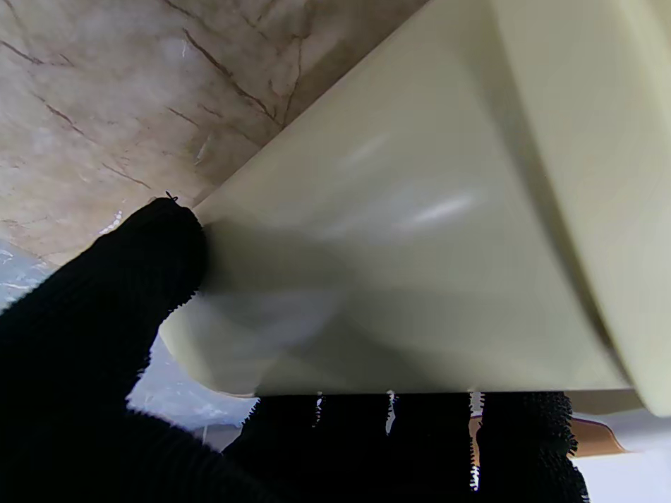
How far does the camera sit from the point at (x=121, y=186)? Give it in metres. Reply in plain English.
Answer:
Judging by eye, the point at (x=121, y=186) is 0.141 meters from the camera.
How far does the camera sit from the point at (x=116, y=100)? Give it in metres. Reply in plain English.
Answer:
Judging by eye, the point at (x=116, y=100) is 0.111 meters from the camera.
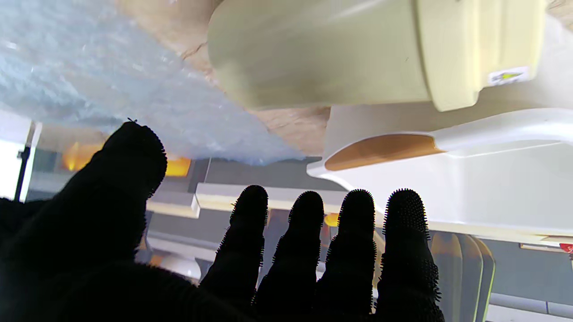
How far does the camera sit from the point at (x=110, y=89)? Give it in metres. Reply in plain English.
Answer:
Judging by eye, the point at (x=110, y=89) is 0.320 meters from the camera.
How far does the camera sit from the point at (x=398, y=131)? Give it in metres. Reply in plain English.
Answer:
Judging by eye, the point at (x=398, y=131) is 0.154 meters from the camera.
